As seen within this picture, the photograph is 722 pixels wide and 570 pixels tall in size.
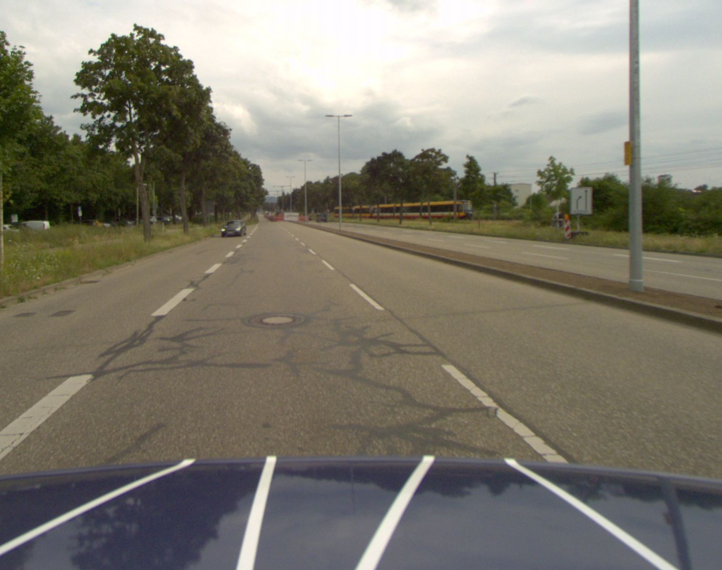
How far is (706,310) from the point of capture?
9.62 metres

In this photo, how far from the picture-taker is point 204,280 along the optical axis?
12334 millimetres

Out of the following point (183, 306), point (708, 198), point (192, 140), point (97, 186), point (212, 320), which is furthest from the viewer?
point (708, 198)

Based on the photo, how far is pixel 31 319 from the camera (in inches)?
310

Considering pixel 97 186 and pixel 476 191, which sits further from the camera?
pixel 97 186

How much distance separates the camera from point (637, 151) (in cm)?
835

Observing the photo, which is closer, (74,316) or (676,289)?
(74,316)

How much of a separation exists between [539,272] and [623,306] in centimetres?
648

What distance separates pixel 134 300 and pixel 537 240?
29.6 m

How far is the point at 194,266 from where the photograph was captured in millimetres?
15896

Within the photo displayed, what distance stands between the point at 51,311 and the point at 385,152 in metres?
62.2

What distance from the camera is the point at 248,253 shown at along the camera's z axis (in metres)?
21.5

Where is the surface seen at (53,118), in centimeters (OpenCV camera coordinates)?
(-3585, -1915, 4670)

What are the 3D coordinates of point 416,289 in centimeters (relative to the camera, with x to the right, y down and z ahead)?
(115, 5, 1144)

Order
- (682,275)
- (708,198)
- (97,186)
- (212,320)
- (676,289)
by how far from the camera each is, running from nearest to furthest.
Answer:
(212,320) < (676,289) < (682,275) < (97,186) < (708,198)

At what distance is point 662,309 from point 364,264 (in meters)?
9.77

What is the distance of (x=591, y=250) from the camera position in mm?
28386

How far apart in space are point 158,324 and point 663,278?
1379 cm

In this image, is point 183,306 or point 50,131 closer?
point 183,306

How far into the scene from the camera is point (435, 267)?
52.2ft

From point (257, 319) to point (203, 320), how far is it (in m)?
0.90

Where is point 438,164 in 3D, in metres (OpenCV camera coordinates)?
(8.58, -14.39, 56.29)

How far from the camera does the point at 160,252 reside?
67.0 ft
